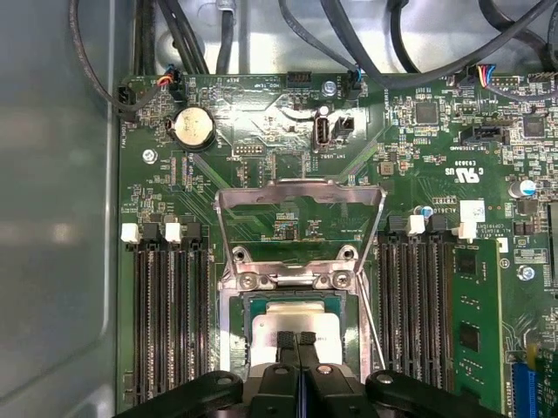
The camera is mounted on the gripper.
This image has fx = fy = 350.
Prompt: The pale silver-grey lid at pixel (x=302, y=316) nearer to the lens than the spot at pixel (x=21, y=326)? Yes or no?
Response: No

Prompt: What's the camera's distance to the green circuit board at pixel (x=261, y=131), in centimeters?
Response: 18.2cm

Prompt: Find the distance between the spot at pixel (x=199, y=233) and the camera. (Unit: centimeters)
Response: 16.3cm

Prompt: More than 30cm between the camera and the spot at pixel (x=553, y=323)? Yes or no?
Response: No

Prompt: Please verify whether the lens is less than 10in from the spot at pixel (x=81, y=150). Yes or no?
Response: Yes

